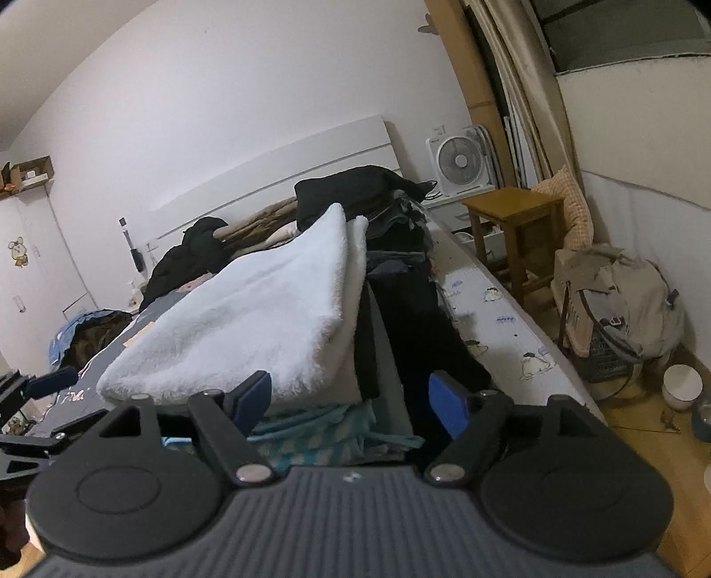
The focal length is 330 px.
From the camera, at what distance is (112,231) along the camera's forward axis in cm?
204.4

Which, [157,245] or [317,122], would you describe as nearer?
[317,122]

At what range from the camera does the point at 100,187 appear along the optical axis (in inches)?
74.71

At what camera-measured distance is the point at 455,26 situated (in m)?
1.188

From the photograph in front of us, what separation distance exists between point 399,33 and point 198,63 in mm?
1278

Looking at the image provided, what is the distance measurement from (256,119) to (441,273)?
1602mm

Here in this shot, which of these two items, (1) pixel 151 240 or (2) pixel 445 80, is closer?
(2) pixel 445 80

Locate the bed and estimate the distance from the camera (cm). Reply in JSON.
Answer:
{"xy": [501, 319], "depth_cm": 56.6}

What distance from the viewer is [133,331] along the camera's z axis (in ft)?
4.292

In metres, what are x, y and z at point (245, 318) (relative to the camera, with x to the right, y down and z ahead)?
(-0.082, 0.016, 0.245)

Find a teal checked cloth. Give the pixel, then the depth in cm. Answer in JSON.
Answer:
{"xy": [311, 427], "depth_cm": 18.1}

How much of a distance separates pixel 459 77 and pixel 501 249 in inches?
38.58

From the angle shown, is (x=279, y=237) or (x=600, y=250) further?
(x=279, y=237)

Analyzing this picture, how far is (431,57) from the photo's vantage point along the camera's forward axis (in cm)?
155.0

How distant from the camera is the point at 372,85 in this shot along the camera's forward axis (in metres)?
1.654

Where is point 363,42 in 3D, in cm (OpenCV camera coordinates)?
(6.8, -150.9, 153.2)

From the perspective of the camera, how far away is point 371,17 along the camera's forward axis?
1.448 m

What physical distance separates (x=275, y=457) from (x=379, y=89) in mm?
1994

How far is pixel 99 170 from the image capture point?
183.8 cm
